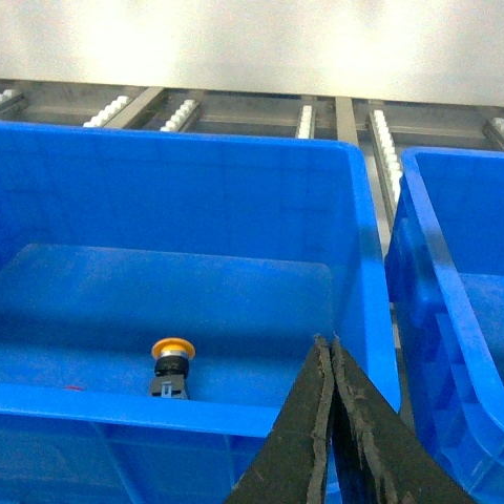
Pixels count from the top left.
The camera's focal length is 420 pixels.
Operator question: is the blue box at pixel (101, 405) on the right of the gripper? Answer yes or no. no
How far are the fingers' ends from the yellow button at pixel (173, 362)? roughly 0.306 metres
From what the wrist cam shows, up or down to be dead-on the blue box at pixel (101, 405)? It's down.
Advance the TCP 0.12 metres along its approach direction: would it remain short of the blue box at pixel (101, 405)? Answer yes or no. no
